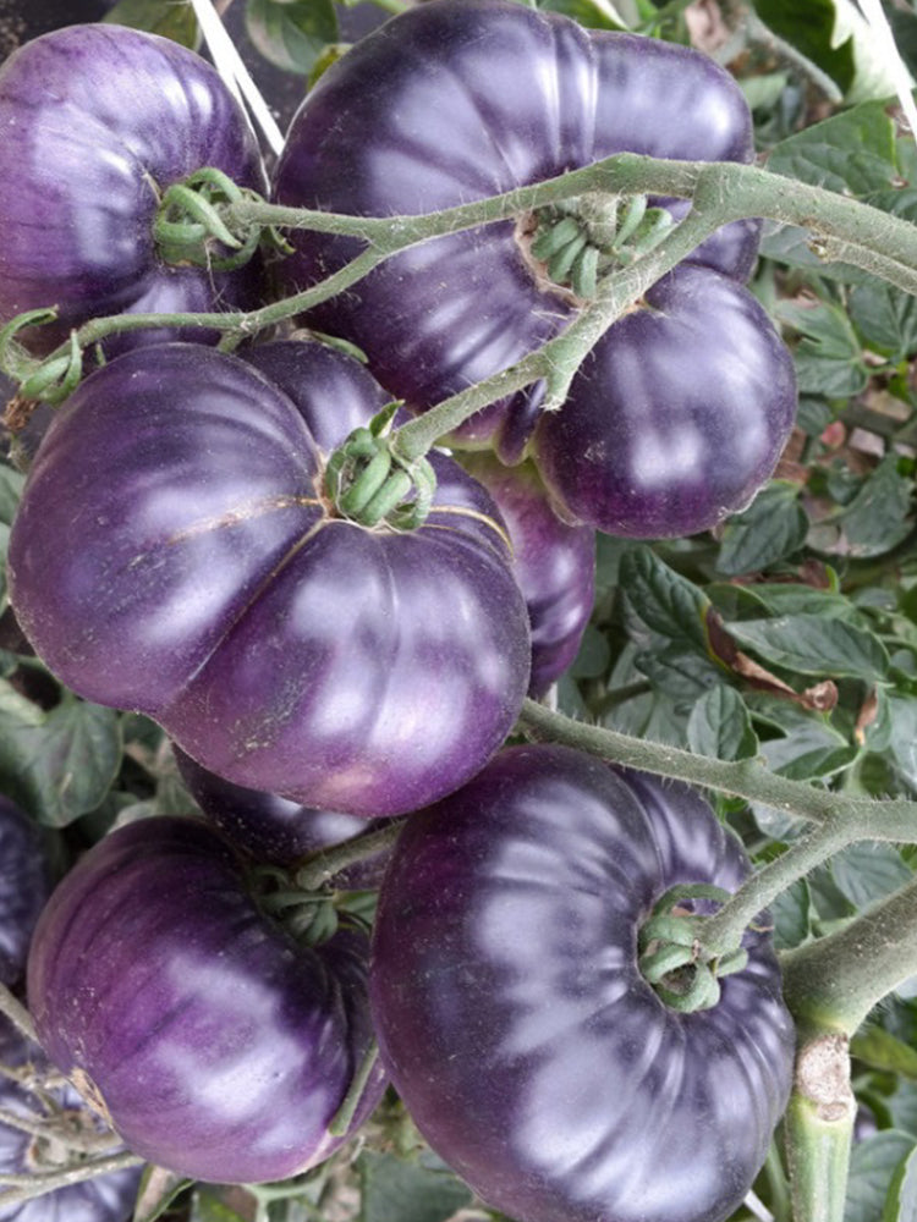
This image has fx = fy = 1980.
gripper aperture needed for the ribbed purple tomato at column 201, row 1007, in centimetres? 8.4 cm.
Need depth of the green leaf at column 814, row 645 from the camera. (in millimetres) 550 mm.
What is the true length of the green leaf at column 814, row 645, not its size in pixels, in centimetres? 4.5 cm.
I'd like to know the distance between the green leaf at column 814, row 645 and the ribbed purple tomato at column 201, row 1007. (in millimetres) 213 mm.
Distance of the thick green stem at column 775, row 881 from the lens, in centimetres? 38.3 cm.
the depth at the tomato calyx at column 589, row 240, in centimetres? 42.9 cm.
